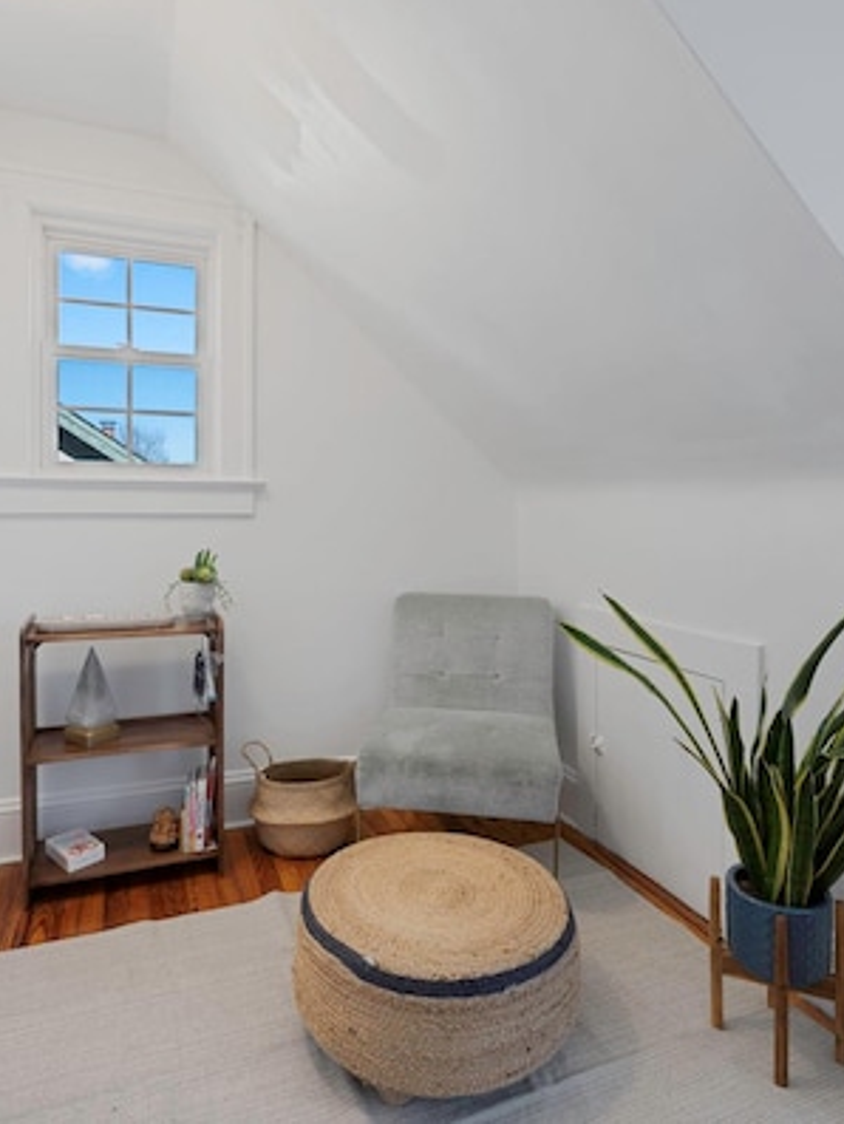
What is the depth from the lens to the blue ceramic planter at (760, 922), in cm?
131.4
